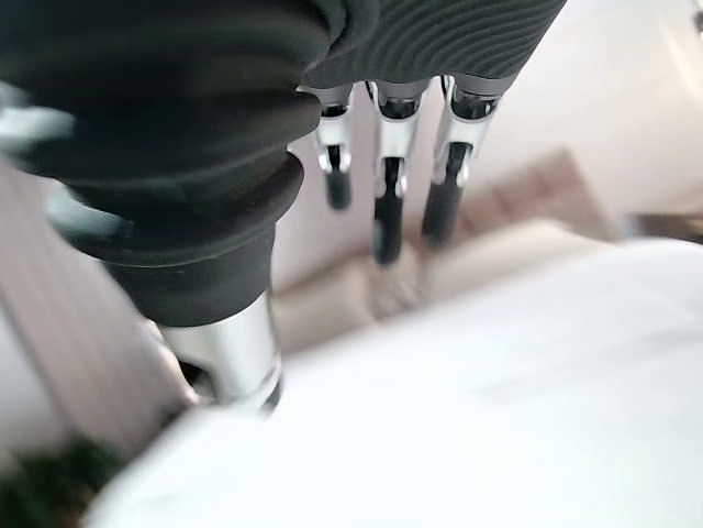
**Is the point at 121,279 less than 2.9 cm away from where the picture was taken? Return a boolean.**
False

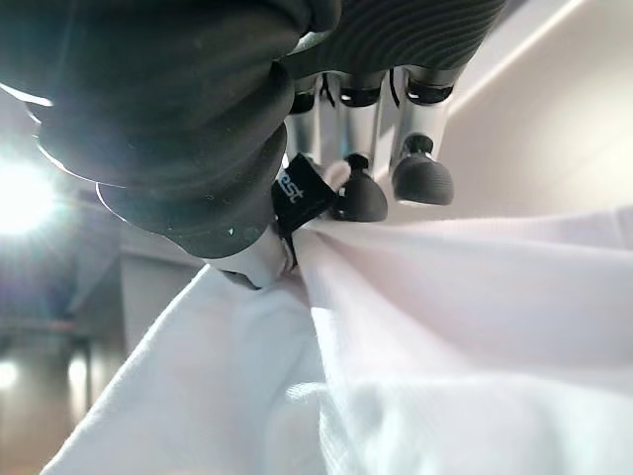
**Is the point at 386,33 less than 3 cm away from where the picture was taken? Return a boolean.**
False

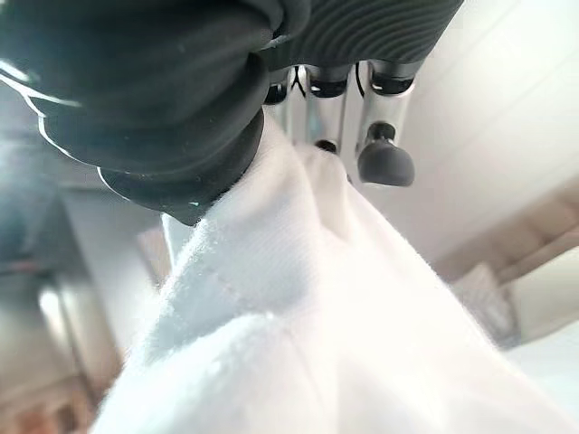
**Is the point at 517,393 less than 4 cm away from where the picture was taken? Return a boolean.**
False

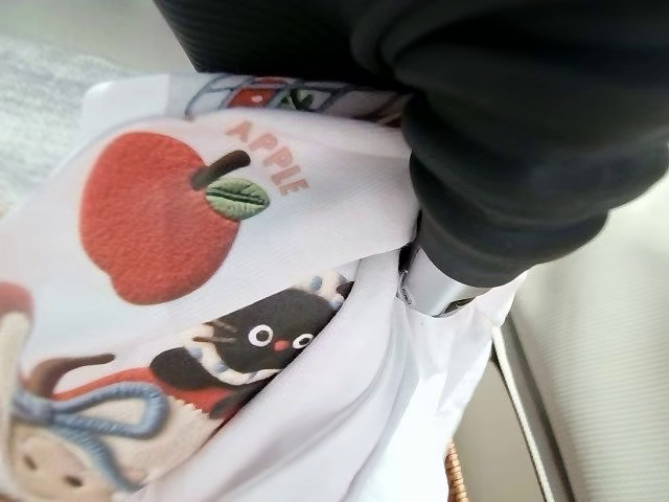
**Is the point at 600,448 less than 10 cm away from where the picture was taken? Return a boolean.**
False

